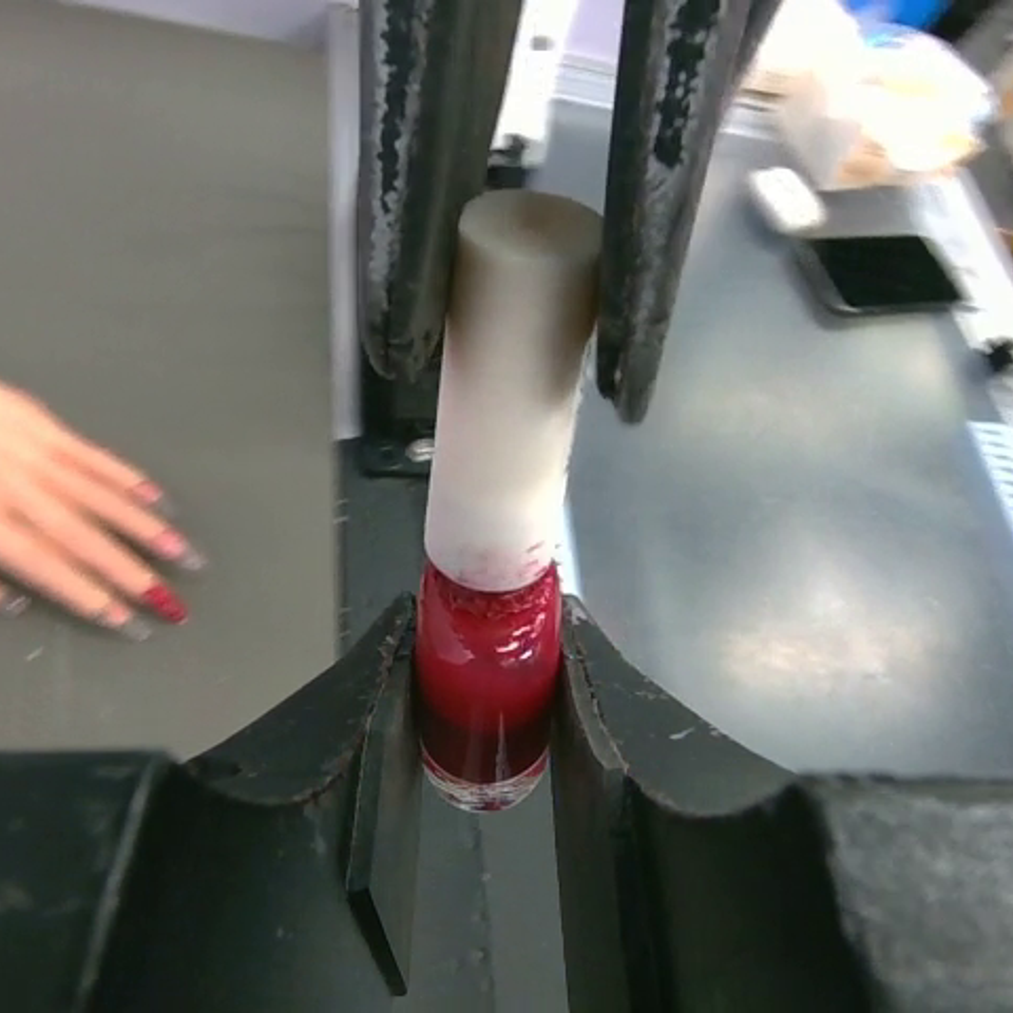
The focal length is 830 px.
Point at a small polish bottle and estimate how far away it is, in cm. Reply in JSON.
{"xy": [528, 247], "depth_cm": 7.1}
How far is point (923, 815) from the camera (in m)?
0.032
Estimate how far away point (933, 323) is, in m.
0.656
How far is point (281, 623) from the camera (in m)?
0.396
